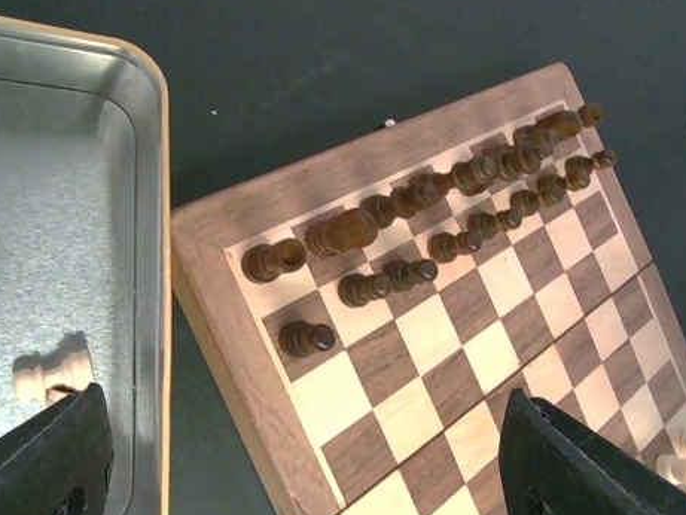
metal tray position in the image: [156, 313]
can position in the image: Can not visible.
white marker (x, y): Not in frame.
